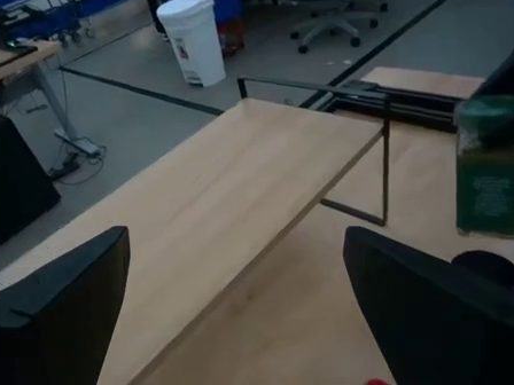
Operator: The green-lidded jar at (490, 167) closer than 5.3 inches to the fingertips? (Y/N)
Robot: N.
